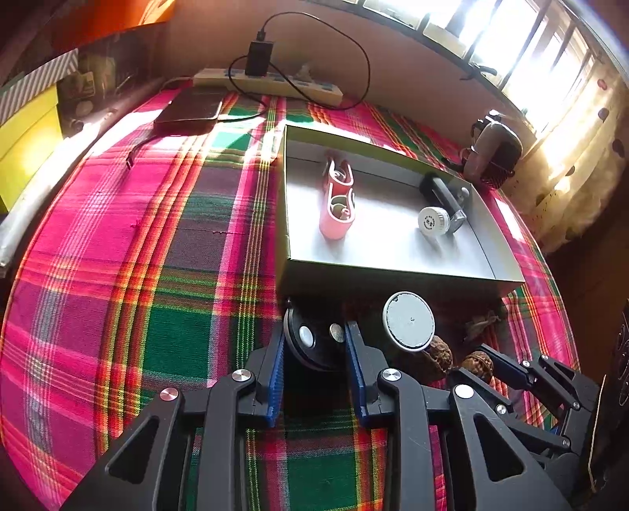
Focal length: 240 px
distance camera to the surface at (115, 179): 149 millimetres.
the surface at (355, 335) camera depth: 106 millimetres.
Euclidean distance the surface at (115, 179) to the surface at (320, 290): 200 millimetres.
the surface at (320, 290) range from camera: 139 millimetres.
the surface at (138, 253) depth (from camera): 126 millimetres.
the surface at (277, 108)-the surface at (151, 249) closer to camera: The surface at (151, 249).
the surface at (477, 291) z distance from camera: 171 millimetres.
